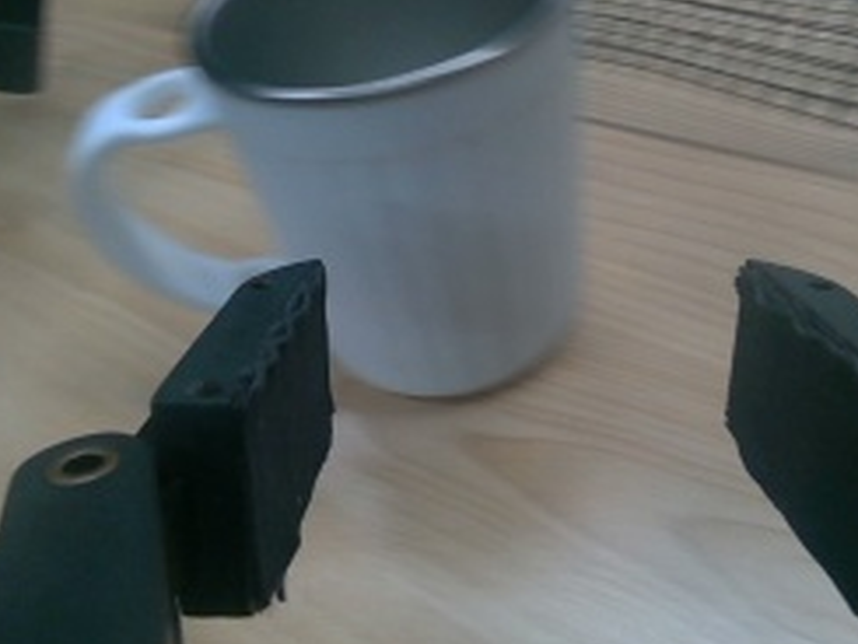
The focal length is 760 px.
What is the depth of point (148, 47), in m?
0.403
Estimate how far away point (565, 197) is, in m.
0.179
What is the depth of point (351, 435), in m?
0.207
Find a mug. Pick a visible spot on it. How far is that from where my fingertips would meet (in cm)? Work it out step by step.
Where the fingertips would meet: pixel (527, 331), depth ≈ 11.2 cm
Mug: pixel (414, 204), depth ≈ 15.4 cm
Ahead = object depth - fingertip depth = 15.4 - 11.2 = 4.2 cm
Right of the fingertips ≈ -1.9 cm
Down from the fingertips ≈ -2.2 cm
Straight-line distance = √(ahead² + right² + down²) = √(4.2² + (-1.9)² + (-2.2)²) = 5.1 cm
